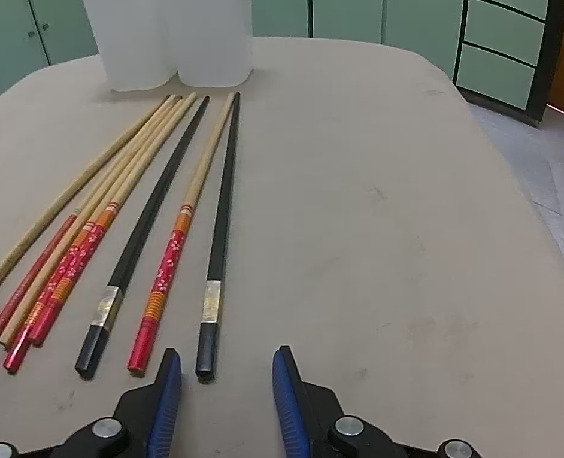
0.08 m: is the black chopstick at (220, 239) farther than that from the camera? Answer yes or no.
Yes.

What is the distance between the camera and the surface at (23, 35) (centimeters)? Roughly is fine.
Around 114 cm.

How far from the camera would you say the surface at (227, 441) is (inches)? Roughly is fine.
Around 4 in.

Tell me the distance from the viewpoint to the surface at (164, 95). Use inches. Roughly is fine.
Around 12 in.

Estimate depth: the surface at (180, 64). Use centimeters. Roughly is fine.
Around 30 cm.

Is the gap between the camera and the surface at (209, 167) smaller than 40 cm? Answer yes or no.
Yes.

